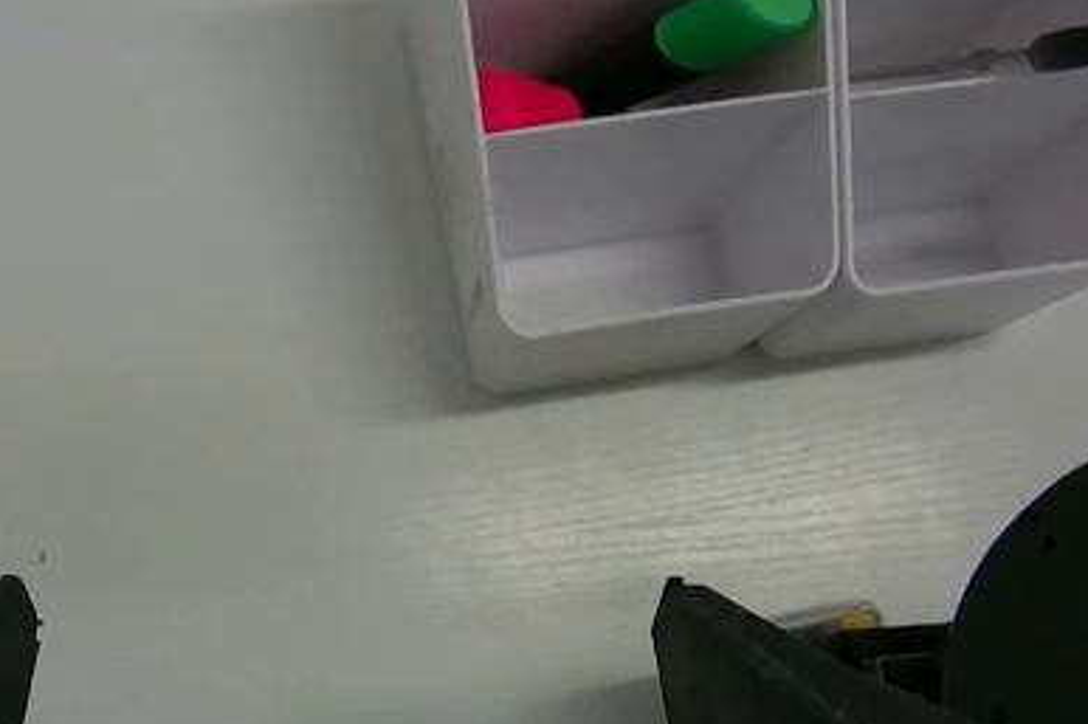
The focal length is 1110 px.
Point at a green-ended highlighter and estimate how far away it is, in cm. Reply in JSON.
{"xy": [765, 9], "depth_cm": 27.1}
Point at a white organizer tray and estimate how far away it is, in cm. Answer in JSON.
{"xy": [816, 207], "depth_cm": 29.6}
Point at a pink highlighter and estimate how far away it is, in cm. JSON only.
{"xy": [514, 102], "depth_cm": 29.5}
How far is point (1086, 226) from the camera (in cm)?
32.5
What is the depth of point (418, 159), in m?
0.37
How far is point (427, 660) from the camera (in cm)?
34.3
